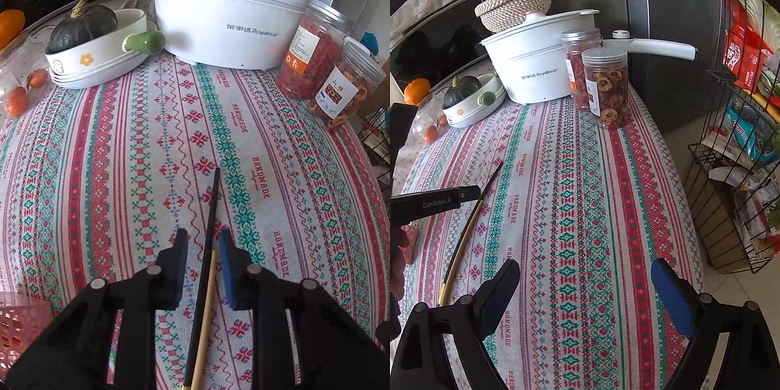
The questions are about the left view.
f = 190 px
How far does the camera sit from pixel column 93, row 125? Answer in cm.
17.0 cm
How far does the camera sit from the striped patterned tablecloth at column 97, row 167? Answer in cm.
15.5 cm
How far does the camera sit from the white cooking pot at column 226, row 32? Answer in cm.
14.3 cm
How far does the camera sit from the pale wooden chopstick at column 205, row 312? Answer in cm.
11.8 cm
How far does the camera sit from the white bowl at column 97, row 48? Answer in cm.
13.2 cm
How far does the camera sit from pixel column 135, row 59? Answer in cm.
17.6 cm
